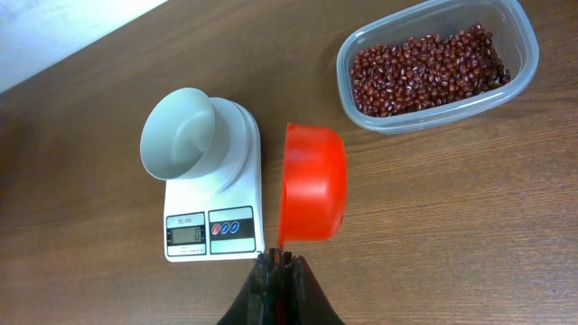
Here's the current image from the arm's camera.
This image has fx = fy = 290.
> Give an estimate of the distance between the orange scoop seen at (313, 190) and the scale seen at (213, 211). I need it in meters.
0.311
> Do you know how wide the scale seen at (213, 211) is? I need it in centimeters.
12.8
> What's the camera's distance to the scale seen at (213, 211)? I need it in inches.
15.1
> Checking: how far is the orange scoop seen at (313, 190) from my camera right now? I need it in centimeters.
9.4
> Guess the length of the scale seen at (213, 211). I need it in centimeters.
21.6
